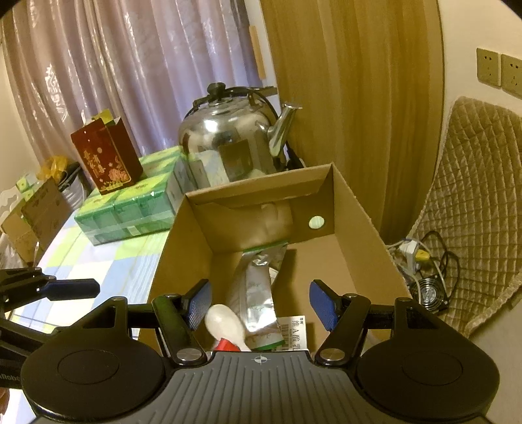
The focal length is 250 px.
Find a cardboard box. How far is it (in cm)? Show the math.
Pixel: (218, 222)
Edge pixels: (275, 307), (319, 166)
Span in the image = √((319 - 275)² + (307 - 166)²) = 148 px
True span ≈ 19.8 cm
Depth = focal length × true span / span in the image = 250 × 19.8 / 148 = 33.4 cm
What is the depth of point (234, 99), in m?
0.448
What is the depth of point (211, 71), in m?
1.136
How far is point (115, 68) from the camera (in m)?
1.011
